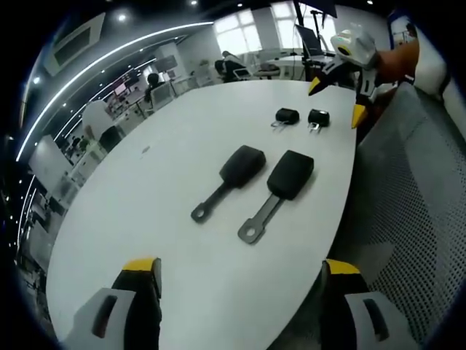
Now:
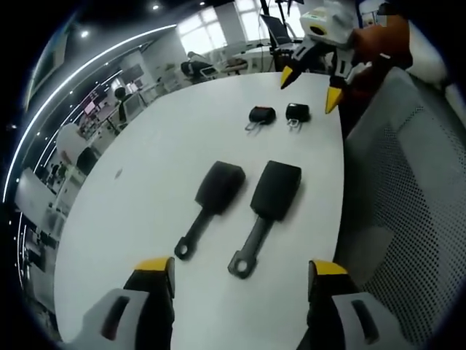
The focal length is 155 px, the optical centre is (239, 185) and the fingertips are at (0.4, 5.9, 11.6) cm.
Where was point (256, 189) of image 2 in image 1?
[274, 170]
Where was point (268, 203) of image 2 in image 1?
[282, 182]
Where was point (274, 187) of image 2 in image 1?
[289, 170]
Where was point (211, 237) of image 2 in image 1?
[228, 205]
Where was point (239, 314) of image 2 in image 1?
[240, 277]
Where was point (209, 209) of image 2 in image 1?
[230, 183]
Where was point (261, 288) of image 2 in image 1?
[266, 254]
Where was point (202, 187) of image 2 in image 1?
[227, 163]
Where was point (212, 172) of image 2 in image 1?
[238, 153]
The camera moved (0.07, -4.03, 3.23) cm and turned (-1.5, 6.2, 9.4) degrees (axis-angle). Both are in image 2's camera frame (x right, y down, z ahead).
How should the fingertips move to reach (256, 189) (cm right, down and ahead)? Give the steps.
Match in image 1: (274, 170)
Lens distortion: small
With the camera's turn undone = (274, 170) rotated by (1.5, -6.2, -9.4) degrees = (254, 162)
Parallax in y = 162 - 189 = -27 px
Pixels from centre = 162 - 185 = -23 px
Depth = (focal length * move down - pixels from centre * move ahead) / parallax = (155 * (-4.03) - (-23) * 3.23) / (-27) = (-624.65 - (-74.29)) / (-27) = -550.36 / (-27) = 20.4 cm
Right of the camera = (x - centre x) * depth / focal length = (256 - 239) * 20.4 / 155 = 2.2 cm
Down from the camera = (y - centre y) * depth / focal length = (189 - 185) * 20.4 / 155 = 0.5 cm
From the fingertips = (right, down, depth) - fingertips = (2.2, 0.5, 20.4) - (0.4, 5.9, 11.6) = (1.8, -5.4, 8.8) cm
If I closed now, would that point be between the fingertips? no
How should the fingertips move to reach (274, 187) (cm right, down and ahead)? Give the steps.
Match in image 1: (289, 170)
Lens distortion: small
With the camera's turn undone = (289, 170) rotated by (1.5, -6.2, -9.4) degrees = (268, 160)
Parallax in y = 160 - 187 = -27 px
Pixels from centre = 160 - 185 = -25 px
Depth = (focal length * move down - pixels from centre * move ahead) / parallax = (155 * (-4.03) - (-25) * 3.23) / (-27) = (-624.65 - (-80.75)) / (-27) = -543.9 / (-27) = 20.1 cm
Right of the camera: about 4.7 cm
Down from the camera: about 0.2 cm
From the fingertips = (right, down, depth) - fingertips = (4.7, 0.2, 20.1) - (0.4, 5.9, 11.6) = (4.3, -5.7, 8.5) cm
If I closed now, would that point be between the fingertips? no
